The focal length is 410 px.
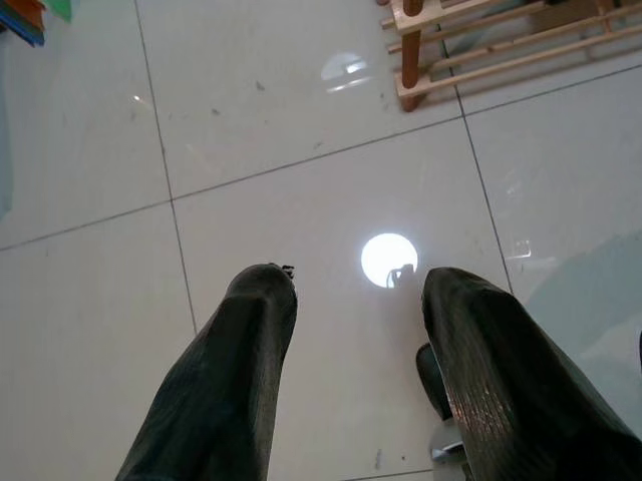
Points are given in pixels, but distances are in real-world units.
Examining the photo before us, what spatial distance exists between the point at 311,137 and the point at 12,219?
2.393 feet

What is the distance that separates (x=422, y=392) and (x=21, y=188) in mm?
972

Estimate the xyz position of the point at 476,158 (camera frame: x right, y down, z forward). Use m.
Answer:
(0.259, -0.140, 0.704)

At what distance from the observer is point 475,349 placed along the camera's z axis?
7.2 cm

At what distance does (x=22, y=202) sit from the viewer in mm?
915

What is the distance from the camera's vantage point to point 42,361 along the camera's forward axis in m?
0.886

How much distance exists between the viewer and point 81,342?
2.838 feet

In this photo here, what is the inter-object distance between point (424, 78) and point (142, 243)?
0.626m

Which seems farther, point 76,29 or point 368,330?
point 76,29

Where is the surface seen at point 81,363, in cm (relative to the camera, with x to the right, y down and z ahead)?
(-53.2, 26.8, 86.4)

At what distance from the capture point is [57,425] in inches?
34.41

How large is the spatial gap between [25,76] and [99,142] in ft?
0.864

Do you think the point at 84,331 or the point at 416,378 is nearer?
the point at 416,378

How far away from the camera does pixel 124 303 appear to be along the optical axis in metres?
0.842

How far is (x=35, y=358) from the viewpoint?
0.890m

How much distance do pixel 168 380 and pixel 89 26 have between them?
1.072m

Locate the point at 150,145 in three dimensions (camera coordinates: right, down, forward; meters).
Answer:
(-0.368, -0.195, 0.836)

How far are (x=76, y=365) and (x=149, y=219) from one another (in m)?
0.363

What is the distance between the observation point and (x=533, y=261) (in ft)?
2.223

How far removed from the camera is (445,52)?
2.242 ft
